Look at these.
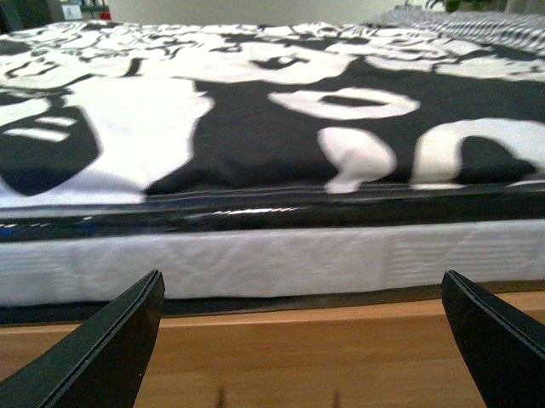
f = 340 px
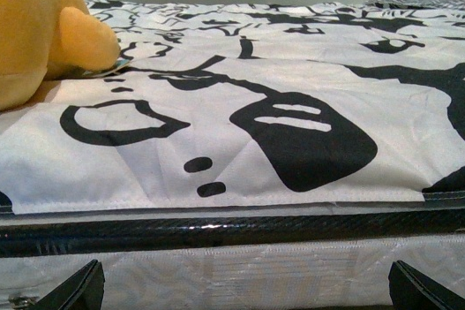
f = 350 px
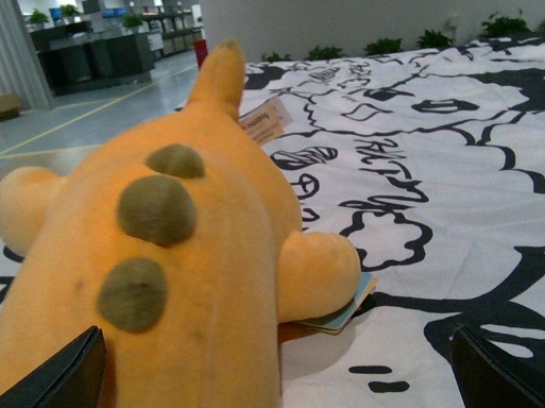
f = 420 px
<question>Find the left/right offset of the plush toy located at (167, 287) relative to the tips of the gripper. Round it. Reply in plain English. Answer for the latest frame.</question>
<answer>For the plush toy located at (167, 287): 0.03 m to the left.</answer>
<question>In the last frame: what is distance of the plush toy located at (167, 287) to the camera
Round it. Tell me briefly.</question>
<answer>Approximately 0.11 m.</answer>
